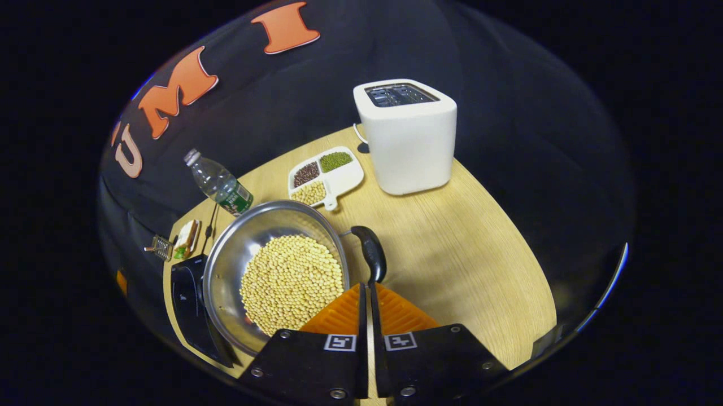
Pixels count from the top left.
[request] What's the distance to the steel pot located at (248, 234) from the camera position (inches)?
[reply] 10.8 in
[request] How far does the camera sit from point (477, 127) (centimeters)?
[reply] 50.8 cm
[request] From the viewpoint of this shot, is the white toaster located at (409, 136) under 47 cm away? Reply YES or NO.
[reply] YES
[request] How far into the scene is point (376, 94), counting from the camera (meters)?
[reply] 0.241 m
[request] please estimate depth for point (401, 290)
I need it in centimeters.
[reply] 19.9 cm
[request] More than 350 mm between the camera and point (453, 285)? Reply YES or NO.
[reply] NO
